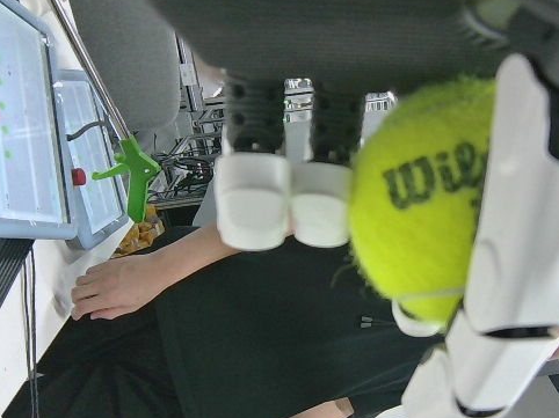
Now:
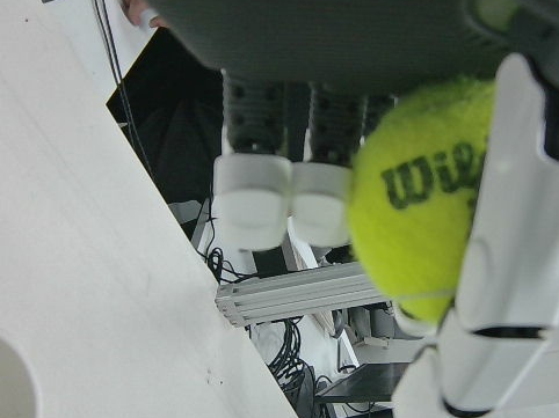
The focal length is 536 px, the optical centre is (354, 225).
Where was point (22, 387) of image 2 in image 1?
out of view
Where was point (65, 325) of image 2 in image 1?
out of view
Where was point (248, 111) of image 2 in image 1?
moved
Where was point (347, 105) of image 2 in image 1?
moved
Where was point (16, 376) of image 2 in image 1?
out of view
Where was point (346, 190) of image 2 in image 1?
moved
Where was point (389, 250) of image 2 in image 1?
moved
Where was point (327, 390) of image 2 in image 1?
out of view
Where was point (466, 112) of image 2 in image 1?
moved
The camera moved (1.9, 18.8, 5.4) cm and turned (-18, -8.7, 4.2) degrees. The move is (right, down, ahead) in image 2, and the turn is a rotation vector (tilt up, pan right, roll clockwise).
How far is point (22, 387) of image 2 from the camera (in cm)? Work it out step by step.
Match in image 1: out of view, so can't triangulate
Estimated depth ≈ 30.4 cm
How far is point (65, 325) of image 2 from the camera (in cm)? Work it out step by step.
Match in image 1: out of view, so can't triangulate
Estimated depth ≈ 46.6 cm
